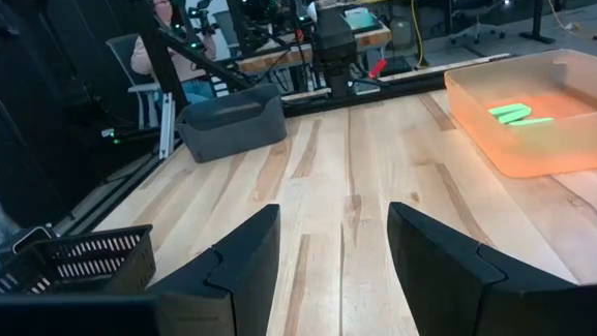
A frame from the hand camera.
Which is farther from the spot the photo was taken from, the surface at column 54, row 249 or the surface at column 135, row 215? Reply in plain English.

My answer is the surface at column 135, row 215.

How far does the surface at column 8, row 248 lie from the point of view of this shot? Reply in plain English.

Approximately 389 millimetres.

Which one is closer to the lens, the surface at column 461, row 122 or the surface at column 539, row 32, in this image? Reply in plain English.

Going with the surface at column 461, row 122.

